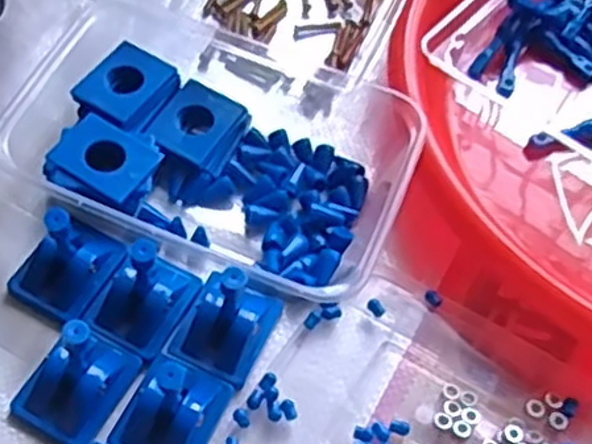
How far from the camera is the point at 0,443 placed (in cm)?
31.1

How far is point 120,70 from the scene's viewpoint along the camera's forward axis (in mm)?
396

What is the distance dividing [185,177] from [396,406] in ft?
0.451

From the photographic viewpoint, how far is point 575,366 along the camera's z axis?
1.194 ft

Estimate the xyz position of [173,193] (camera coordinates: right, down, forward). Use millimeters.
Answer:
(-56, -13, 387)

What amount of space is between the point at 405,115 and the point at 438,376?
0.384ft

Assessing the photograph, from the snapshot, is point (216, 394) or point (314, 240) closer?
point (216, 394)

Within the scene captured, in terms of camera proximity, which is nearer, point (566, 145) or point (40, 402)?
point (40, 402)

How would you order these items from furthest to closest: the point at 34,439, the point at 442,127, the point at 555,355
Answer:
the point at 442,127 → the point at 555,355 → the point at 34,439

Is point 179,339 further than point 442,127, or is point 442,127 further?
point 442,127

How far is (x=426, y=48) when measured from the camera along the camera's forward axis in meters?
0.415

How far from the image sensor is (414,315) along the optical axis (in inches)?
14.54

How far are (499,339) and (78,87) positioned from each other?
0.711 feet

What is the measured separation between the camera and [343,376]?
0.349 meters

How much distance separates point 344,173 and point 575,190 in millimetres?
111

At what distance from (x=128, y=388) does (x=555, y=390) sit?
0.171 metres

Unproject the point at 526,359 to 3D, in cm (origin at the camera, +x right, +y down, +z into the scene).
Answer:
(9.5, 5.7, 36.2)

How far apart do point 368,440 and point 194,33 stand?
0.233m

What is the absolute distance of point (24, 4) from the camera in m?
0.444

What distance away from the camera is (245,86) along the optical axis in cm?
43.4

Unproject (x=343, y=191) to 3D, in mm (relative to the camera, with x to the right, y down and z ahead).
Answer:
(21, -14, 393)

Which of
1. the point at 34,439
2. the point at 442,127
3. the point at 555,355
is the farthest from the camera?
the point at 442,127

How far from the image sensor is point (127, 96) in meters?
0.390
